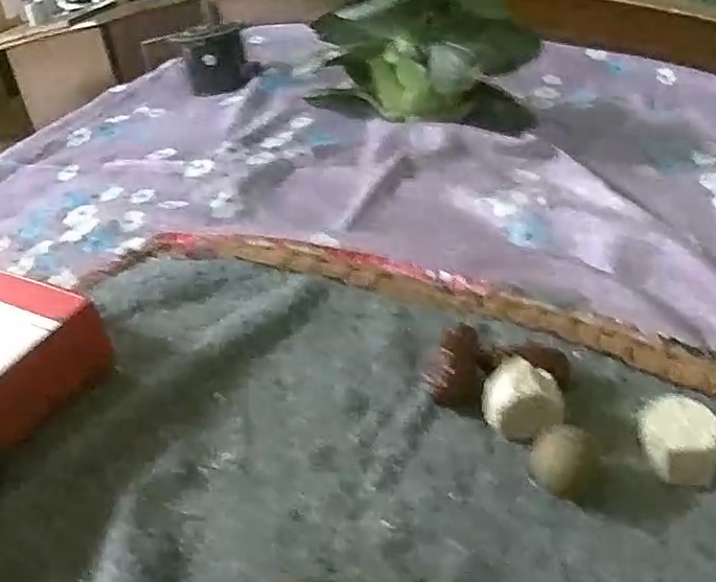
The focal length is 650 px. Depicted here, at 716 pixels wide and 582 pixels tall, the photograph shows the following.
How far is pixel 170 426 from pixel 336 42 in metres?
0.332

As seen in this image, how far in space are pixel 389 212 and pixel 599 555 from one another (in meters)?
0.218

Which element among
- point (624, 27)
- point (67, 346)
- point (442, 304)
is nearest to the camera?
point (67, 346)

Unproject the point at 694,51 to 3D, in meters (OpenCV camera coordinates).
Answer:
(0.640, -0.496, 1.068)

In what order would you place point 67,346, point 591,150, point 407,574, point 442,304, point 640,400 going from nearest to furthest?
1. point 407,574
2. point 640,400
3. point 67,346
4. point 442,304
5. point 591,150

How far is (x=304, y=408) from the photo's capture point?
0.228 meters

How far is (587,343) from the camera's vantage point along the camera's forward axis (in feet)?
0.778

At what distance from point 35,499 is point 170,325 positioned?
0.101 metres

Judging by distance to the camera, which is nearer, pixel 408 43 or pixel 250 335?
pixel 250 335

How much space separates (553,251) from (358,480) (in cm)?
15.9

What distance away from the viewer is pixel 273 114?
19.73 inches

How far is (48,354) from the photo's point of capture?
228 mm

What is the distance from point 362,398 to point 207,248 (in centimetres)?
13.0

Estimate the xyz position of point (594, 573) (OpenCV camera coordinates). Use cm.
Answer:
(7.1, 7.8, 16.5)

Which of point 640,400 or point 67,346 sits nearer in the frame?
point 640,400

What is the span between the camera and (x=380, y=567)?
0.173 meters

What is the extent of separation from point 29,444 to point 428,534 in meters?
0.154

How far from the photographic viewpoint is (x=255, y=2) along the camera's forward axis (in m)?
1.408

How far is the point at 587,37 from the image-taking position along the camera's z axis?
1.153m

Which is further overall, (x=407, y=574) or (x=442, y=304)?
(x=442, y=304)

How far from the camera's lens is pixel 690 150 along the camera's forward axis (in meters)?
0.411

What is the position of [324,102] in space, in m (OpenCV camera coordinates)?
(-0.024, -0.154, 0.509)

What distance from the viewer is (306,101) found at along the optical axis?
517 mm
